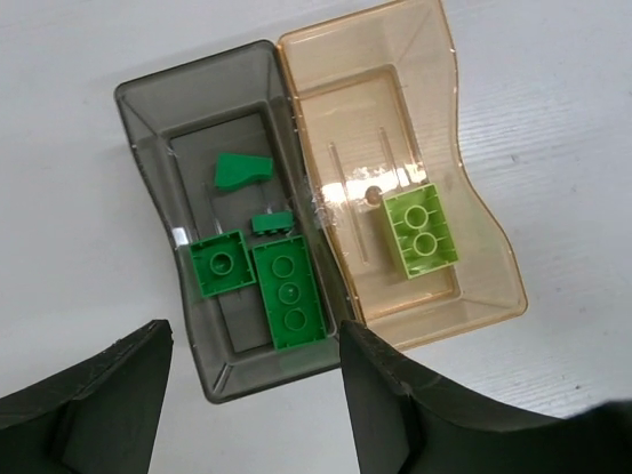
As pictured, are the gripper fingers to the left or the right of the tiny dark green lego at 222,259?
Answer:
Right.
From the gripper, is the grey box at 193,111 toward the right or left edge of the image?
Answer:
Left.
To get to the grey box at 193,111, what vertical direction in the photo does the tiny dark green lego at 222,259 need to move in?
Answer:
Up.
